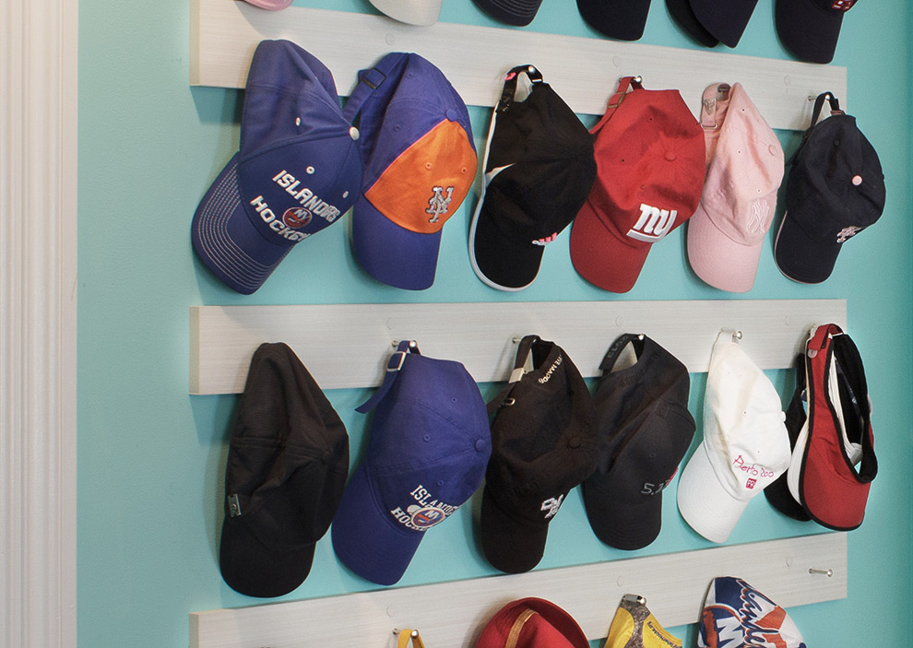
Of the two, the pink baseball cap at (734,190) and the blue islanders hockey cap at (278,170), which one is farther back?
pink baseball cap
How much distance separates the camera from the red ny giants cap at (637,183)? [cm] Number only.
155
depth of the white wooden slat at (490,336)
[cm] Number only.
153
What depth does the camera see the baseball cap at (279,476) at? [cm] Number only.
138
